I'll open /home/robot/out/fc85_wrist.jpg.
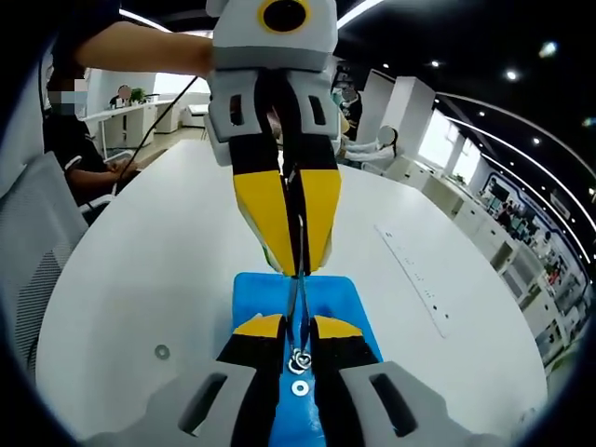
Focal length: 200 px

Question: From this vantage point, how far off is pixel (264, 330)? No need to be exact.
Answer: ~0.08 m

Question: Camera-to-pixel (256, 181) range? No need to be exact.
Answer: ~0.08 m

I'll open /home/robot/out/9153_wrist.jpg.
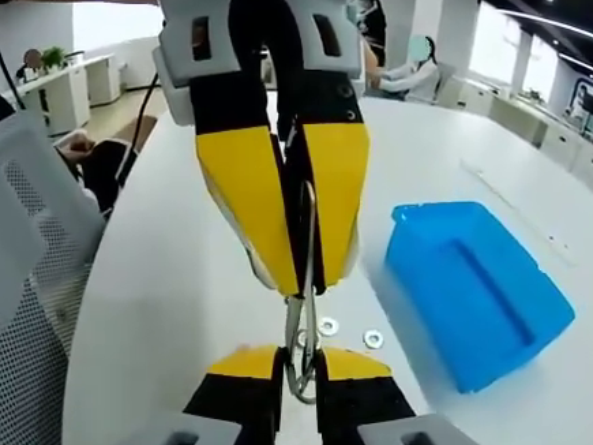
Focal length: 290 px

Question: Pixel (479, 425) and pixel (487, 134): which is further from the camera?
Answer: pixel (487, 134)

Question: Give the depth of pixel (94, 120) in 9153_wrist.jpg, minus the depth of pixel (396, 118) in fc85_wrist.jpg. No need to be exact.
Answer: -0.67 m

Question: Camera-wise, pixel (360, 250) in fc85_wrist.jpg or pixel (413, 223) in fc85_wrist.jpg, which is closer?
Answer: pixel (360, 250) in fc85_wrist.jpg

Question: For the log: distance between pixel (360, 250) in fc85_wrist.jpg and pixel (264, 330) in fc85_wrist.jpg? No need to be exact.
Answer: ~0.29 m

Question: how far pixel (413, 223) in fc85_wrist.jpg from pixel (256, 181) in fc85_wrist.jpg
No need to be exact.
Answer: ~0.58 m

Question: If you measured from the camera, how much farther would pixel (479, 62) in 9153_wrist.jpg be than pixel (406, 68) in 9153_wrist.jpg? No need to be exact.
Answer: ~1.63 m

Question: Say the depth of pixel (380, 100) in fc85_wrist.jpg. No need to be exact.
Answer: ~3.63 m

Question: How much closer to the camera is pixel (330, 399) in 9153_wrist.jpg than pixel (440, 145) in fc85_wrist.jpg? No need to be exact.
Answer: 3.78 m

